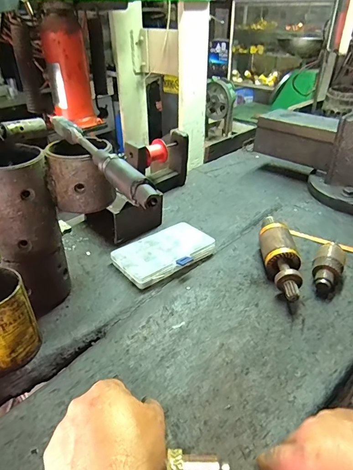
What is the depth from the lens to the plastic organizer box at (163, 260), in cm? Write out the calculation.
Opposite edges: (122, 273), (210, 236)
Physical span across the view: about 17.6 cm
Span in pixels = sqrt((210 - 122)^2 + (273 - 236)^2) = 95 px
Focal length: about 340 px
Depth = focal length * physical span / span in pixels = 340 * 17.6 / 95 = 63.0 cm
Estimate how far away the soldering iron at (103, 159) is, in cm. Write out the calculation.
Opposite edges: (53, 116), (155, 205)
Physical span across the view: about 16.6 cm
Span in pixels = sqrt((155 - 53)^2 + (205 - 116)^2) = 135 px
Depth = focal length * physical span / span in pixels = 340 * 16.6 / 135 = 41.8 cm
